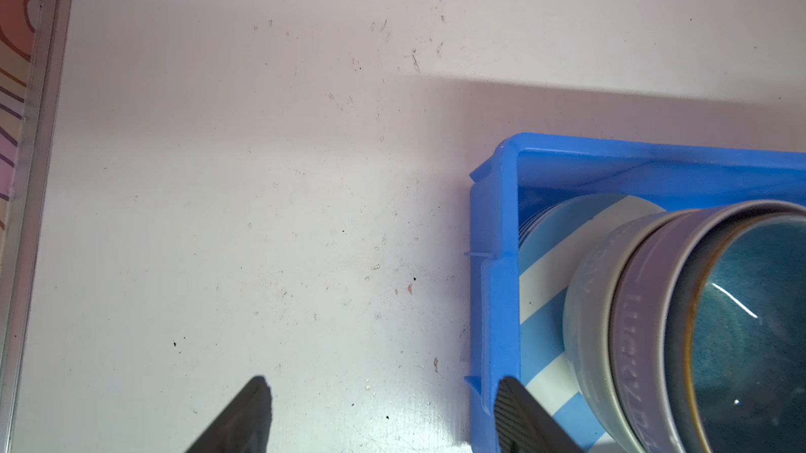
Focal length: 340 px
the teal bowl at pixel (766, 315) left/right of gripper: right
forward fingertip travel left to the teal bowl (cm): 9.8
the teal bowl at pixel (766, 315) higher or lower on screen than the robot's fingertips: higher
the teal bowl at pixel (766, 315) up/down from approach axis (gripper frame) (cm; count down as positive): 6.6
